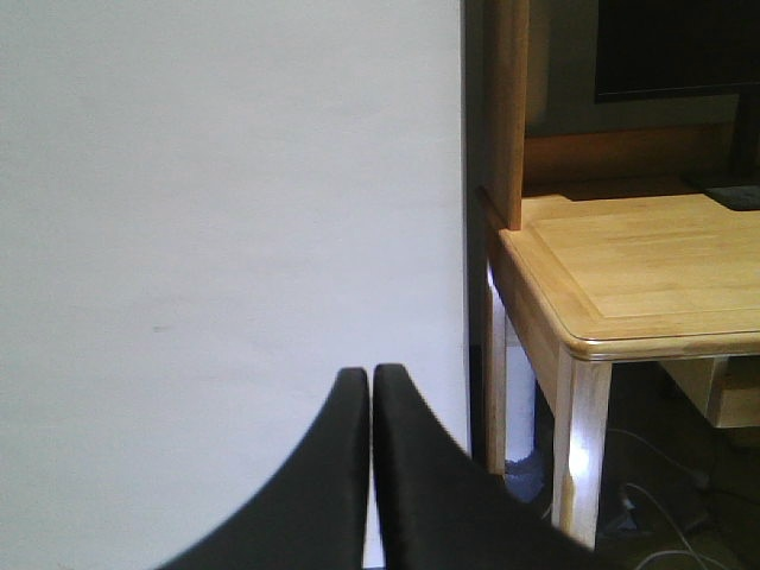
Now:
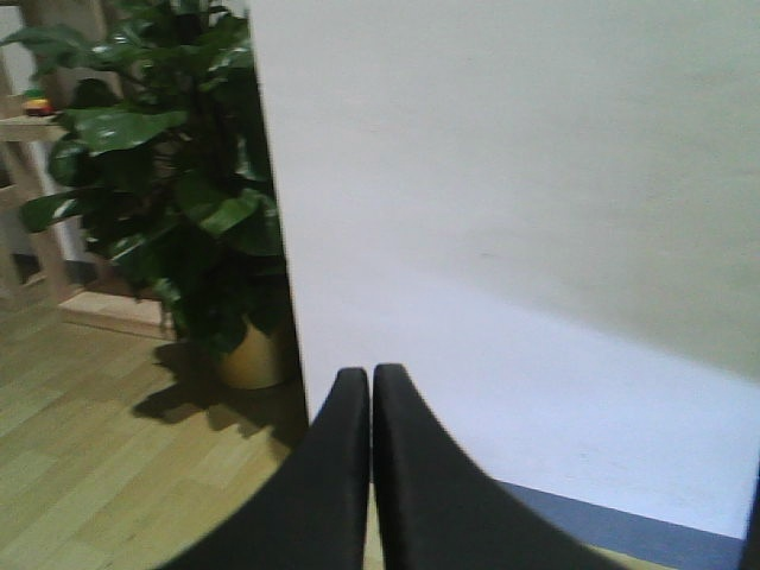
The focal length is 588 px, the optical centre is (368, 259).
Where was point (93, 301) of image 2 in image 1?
out of view
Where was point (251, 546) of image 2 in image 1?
on the gripper
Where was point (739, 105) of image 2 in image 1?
[372, 138]
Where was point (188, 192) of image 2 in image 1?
out of view
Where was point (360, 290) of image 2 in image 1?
out of view
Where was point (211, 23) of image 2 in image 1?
out of view
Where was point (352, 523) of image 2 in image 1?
on the gripper
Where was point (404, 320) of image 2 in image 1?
[61, 424]
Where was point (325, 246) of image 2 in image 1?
out of view
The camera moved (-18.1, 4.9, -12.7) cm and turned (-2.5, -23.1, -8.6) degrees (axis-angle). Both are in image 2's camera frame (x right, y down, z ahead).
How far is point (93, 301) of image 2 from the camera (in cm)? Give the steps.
Match in image 1: out of view, so can't triangulate
Depth ≈ 240.8 cm
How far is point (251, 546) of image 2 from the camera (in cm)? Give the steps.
Match in image 1: it moves with the camera, so can't triangulate
Depth ≈ 6.2 cm
